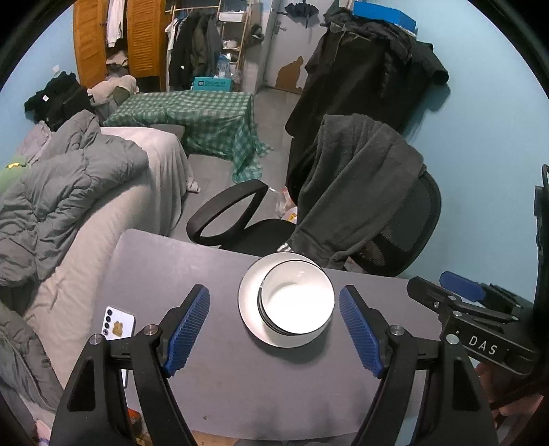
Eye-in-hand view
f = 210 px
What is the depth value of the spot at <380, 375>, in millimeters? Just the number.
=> 62
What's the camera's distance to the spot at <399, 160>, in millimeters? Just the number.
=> 403
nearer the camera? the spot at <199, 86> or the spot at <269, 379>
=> spot at <269, 379>
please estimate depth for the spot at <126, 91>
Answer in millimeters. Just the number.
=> 1078
